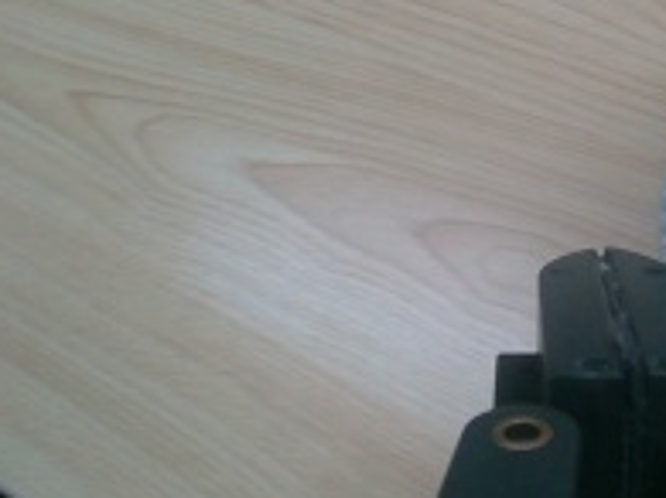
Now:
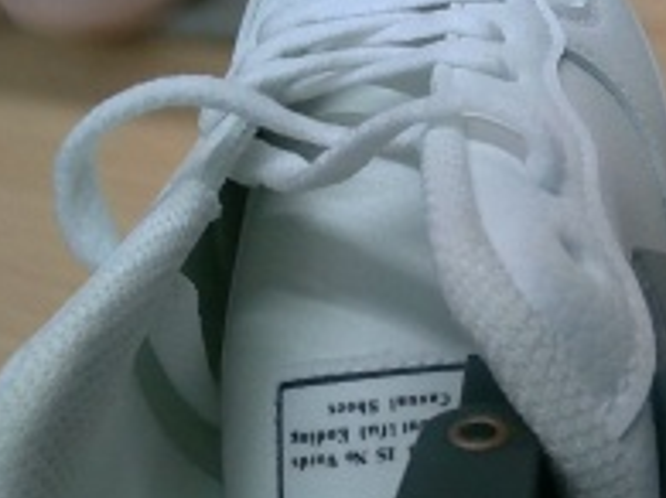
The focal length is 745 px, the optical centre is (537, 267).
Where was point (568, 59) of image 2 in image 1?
out of view
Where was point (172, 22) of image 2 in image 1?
out of view
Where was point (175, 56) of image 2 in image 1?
out of view
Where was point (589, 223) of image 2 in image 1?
out of view
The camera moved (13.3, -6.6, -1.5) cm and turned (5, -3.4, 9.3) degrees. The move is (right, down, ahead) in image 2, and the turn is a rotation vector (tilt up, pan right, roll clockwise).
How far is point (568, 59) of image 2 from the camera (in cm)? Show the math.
Match in image 1: out of view, so can't triangulate
Estimated depth: about 14.2 cm
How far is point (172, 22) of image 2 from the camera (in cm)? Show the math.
Match in image 1: out of view, so can't triangulate
Estimated depth: about 33.1 cm
